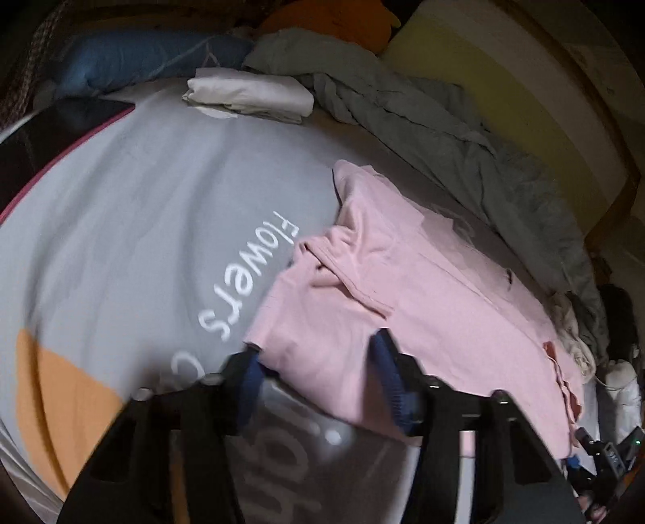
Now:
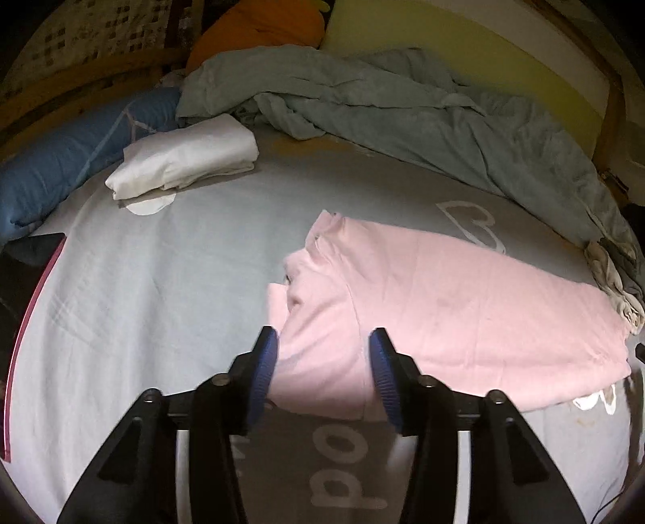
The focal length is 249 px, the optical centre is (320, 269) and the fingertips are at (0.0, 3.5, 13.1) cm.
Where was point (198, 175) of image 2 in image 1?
[260, 109]
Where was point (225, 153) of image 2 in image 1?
[289, 101]
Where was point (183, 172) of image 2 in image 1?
[251, 101]
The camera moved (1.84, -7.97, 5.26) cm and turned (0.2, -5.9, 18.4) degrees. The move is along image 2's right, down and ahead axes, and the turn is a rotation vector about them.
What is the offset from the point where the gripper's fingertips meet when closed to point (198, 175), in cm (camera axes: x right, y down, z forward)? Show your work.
In image 1: (260, 109)
Lens distortion: too large to triangulate
Depth by eye ≈ 23.6 cm
Right of the camera ≈ -13.4 cm
Down from the camera ≈ -10.3 cm
Offset = (right, down, depth) − fingertips = (-13.4, -10.3, 23.6) − (0.0, 3.5, 13.1) = (-13.4, -13.8, 10.5) cm
Would the fingertips close on that exact spot? no
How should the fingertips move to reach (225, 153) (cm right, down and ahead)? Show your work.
In image 1: (289, 101)
Lens distortion: too large to triangulate
Depth by eye ≈ 23.1 cm
Right of the camera ≈ -10.2 cm
Down from the camera ≈ -12.4 cm
Offset = (right, down, depth) − fingertips = (-10.2, -12.4, 23.1) − (0.0, 3.5, 13.1) = (-10.2, -15.9, 10.0) cm
Would the fingertips close on that exact spot? no
